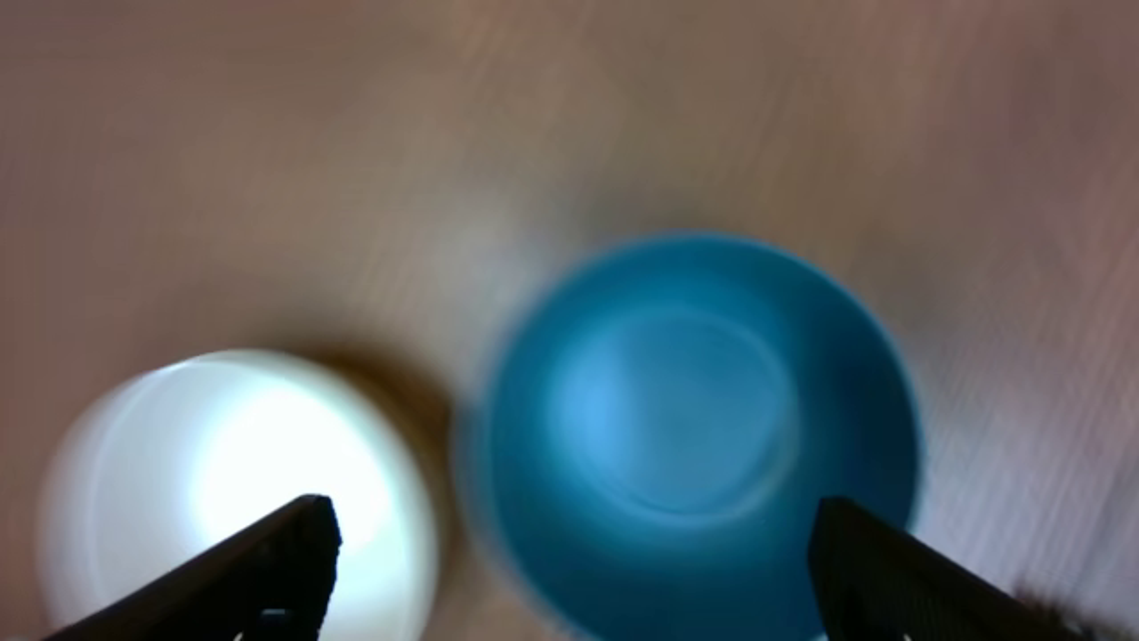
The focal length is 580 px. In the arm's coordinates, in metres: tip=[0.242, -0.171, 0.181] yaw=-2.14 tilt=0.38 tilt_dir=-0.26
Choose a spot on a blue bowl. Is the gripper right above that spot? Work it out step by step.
Blue bowl: pixel (698, 403)
Where the gripper would land: (612, 365)
Offset right in the picture ≈ 0.041 m
Offset up in the picture ≈ -0.016 m
Picture right, in the arm's axes = (cos(yaw), sin(yaw)) = (cos(-2.14), sin(-2.14)) = (-0.539, -0.842)
Picture up, in the arm's axes = (-sin(yaw), cos(yaw)) = (0.842, -0.539)
Move = offset right × picture right + offset up × picture up = 0.041 × (-0.539, -0.842) + (-0.016) × (0.842, -0.539) = (-0.036, -0.026) m
New position = tip + move = (0.242, -0.171) + (-0.036, -0.026) = (0.206, -0.197) m
Distance to move = √((-0.036)² + (-0.026)²) = 0.044 m
Lined up (within 0.02 m)? 0.044 ≥ 0.02, so no
